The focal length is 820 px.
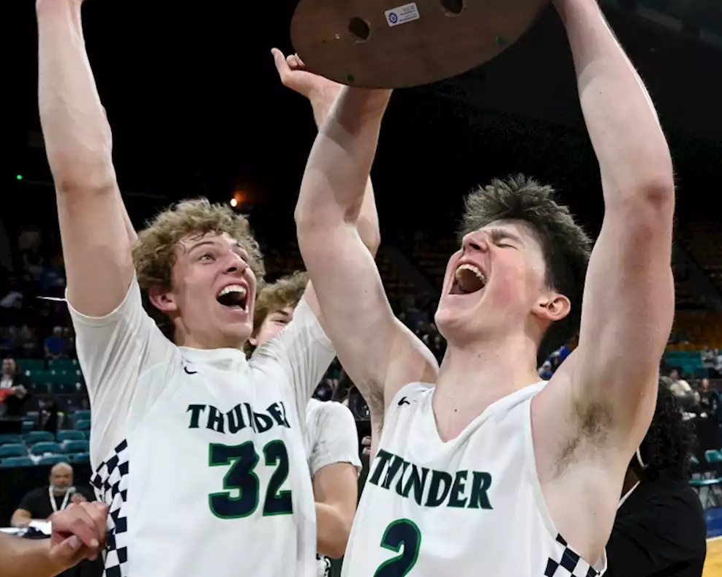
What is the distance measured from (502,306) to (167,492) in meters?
0.76

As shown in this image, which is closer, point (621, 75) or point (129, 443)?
point (621, 75)

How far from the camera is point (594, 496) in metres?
1.29

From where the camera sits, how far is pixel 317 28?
1.43m

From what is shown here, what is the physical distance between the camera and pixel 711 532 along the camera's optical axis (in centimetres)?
860

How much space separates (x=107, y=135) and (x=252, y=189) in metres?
16.5

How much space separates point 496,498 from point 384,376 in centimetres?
44

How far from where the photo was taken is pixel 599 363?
50.1 inches

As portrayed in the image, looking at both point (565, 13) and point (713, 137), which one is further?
point (713, 137)

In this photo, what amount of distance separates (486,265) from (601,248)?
332 millimetres

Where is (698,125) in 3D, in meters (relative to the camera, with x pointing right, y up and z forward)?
(6.25, 3.02, 14.87)

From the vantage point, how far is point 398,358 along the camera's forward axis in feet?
5.62

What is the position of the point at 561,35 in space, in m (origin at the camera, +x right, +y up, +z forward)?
(2.78, 3.51, 11.16)

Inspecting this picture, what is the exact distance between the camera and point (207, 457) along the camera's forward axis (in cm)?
171

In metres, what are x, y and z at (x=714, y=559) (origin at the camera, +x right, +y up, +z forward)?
(3.17, -2.42, 7.35)

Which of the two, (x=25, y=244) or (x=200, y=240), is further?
(x=25, y=244)

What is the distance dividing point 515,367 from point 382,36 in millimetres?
652

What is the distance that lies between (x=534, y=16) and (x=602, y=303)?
47 centimetres

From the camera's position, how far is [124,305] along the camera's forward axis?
1.67 meters

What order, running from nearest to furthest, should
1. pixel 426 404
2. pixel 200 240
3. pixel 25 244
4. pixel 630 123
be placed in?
1. pixel 630 123
2. pixel 426 404
3. pixel 200 240
4. pixel 25 244

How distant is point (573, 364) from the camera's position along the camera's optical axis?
1338 mm

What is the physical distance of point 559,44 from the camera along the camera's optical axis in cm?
1157

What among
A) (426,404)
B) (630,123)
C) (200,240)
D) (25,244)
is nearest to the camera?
(630,123)
